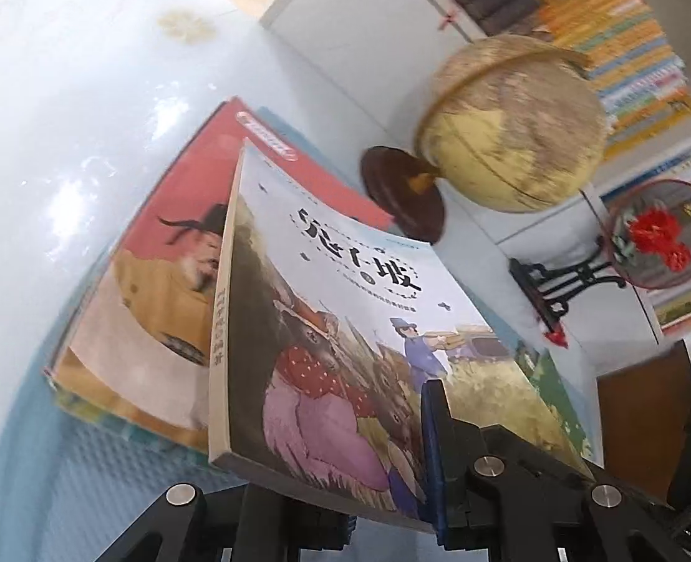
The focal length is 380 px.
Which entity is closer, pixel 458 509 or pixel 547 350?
pixel 458 509

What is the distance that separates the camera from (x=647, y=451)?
0.568 metres

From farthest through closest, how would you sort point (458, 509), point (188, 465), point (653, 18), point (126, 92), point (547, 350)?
point (547, 350)
point (653, 18)
point (126, 92)
point (188, 465)
point (458, 509)

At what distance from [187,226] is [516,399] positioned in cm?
18.9

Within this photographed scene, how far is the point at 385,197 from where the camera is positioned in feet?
1.310

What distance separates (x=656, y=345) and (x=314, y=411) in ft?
3.057

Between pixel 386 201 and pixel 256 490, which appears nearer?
pixel 256 490

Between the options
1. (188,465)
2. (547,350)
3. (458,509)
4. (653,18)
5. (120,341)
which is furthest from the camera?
(547,350)

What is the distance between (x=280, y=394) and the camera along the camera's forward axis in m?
0.073

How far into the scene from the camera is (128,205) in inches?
8.68

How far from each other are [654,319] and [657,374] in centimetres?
16.0

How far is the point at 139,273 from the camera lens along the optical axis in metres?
0.165

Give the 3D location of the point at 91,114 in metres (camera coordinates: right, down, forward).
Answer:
(-0.194, -0.123, 0.221)

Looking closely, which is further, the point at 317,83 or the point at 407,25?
the point at 317,83

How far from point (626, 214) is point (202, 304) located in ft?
1.845

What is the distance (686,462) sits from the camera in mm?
117

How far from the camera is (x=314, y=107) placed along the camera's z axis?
16.21 inches

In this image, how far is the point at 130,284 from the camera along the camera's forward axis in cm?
15.9

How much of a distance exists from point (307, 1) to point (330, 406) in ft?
1.574

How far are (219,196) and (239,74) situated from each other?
0.707 feet

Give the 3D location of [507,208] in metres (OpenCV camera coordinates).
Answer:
(0.153, -0.071, 0.340)

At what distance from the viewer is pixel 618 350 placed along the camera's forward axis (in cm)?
70.5

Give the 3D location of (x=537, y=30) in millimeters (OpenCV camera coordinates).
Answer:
(235, -328, 372)
